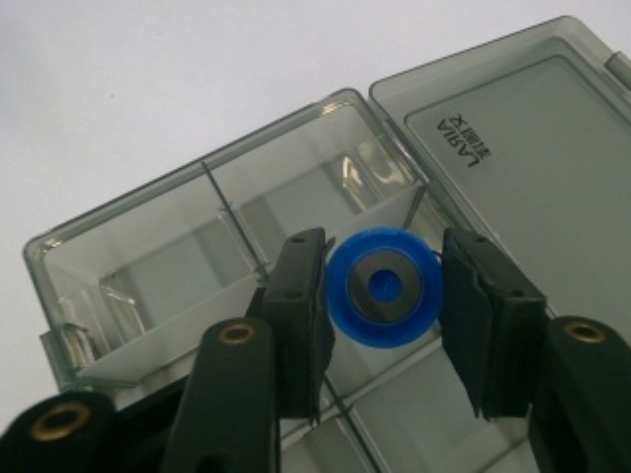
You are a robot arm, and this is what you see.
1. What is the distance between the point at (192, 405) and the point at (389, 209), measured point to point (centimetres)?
about 11.5cm
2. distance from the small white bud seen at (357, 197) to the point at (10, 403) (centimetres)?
not in view
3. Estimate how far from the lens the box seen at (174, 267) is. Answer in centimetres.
about 18.6cm
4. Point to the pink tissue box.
no pink tissue box visible
